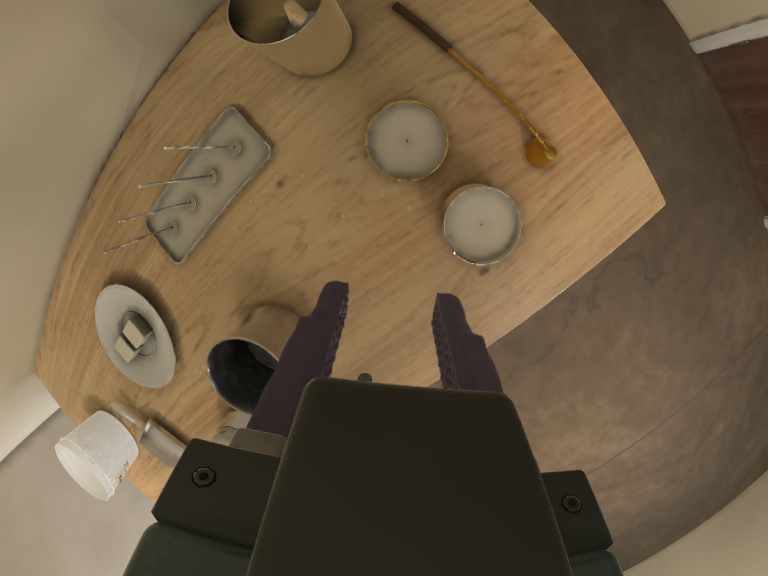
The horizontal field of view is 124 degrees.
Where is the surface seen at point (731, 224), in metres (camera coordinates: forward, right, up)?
(0.966, 1.462, 0.267)

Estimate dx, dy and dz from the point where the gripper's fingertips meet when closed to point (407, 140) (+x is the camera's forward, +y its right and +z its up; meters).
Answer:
(0.085, 0.014, 0.119)

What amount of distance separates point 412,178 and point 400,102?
0.200 feet

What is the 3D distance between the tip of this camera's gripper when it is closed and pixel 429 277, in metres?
0.167

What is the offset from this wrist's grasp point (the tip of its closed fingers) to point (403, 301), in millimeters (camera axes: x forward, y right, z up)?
(172, 15, -6)

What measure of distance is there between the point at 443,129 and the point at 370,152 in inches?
2.36

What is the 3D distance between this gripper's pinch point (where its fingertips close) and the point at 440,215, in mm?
165

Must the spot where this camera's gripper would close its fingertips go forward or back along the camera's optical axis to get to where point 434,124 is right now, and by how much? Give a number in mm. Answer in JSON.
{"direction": "forward", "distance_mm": 84}

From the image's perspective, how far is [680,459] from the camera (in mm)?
1397

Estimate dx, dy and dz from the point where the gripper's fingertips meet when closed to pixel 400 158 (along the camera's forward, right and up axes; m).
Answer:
(0.096, 0.010, 0.108)

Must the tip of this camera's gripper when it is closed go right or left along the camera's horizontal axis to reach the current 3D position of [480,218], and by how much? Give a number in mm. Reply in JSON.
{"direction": "right", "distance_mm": 74}

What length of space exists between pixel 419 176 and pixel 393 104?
0.199ft

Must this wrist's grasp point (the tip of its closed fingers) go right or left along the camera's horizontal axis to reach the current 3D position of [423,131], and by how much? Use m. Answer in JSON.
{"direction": "right", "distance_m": 0.027}

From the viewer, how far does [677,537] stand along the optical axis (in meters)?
1.717

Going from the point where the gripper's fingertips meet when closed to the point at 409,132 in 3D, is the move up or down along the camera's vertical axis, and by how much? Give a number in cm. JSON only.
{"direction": "up", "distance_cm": 12.8}

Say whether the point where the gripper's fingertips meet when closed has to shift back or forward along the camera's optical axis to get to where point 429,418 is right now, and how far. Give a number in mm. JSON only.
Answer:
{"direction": "back", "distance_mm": 125}

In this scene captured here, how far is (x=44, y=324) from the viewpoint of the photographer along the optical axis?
42.4cm

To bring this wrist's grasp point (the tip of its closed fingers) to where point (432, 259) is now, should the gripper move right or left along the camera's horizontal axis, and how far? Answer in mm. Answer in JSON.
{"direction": "right", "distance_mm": 41}

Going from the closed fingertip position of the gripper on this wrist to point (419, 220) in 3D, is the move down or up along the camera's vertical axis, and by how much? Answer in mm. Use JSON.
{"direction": "up", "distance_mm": 68}

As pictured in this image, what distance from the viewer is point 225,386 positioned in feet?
1.035
